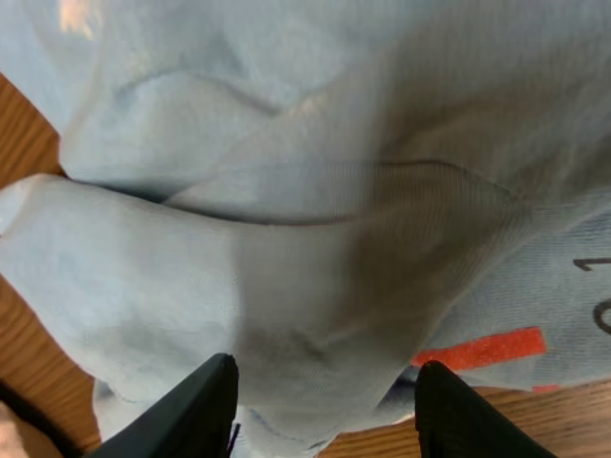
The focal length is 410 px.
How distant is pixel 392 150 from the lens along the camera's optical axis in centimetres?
10.4

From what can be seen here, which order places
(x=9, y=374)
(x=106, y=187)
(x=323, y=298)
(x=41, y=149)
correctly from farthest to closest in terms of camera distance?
(x=9, y=374) → (x=41, y=149) → (x=106, y=187) → (x=323, y=298)

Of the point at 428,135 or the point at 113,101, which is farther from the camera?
the point at 113,101

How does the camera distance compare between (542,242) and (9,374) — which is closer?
(542,242)

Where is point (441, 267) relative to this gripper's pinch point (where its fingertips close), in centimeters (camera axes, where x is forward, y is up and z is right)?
(0.5, 2.4, 2.9)

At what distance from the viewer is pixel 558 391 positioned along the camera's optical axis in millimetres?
132

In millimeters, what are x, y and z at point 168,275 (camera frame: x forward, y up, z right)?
(124, -14, -40)

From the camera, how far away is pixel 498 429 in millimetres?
61

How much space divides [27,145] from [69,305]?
8.8 centimetres

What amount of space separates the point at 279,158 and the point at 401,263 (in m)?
0.044

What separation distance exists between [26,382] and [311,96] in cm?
27.5

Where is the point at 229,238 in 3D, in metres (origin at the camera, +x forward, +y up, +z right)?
(0.117, -0.003, -0.021)

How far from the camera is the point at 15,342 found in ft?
0.844

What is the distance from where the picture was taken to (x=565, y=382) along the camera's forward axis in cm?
9.8

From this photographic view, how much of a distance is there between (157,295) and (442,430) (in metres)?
0.089

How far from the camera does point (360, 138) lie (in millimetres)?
106

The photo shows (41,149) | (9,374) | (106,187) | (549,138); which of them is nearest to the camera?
(549,138)

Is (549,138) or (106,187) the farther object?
(106,187)

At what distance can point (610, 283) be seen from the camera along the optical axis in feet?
0.286

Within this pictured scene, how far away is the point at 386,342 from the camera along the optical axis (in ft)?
0.364

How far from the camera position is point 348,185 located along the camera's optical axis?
10.8 cm

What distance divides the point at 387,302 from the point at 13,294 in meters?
0.224

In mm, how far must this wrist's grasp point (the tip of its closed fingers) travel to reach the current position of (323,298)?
22

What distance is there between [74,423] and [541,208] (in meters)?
0.299

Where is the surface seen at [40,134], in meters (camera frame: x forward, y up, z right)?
(0.179, 0.040, -0.111)

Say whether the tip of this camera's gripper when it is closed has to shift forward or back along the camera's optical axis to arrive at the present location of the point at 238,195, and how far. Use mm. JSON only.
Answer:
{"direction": "forward", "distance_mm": 27}

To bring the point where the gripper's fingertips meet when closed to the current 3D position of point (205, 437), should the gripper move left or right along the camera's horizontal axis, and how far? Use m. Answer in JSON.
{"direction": "left", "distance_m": 0.023}
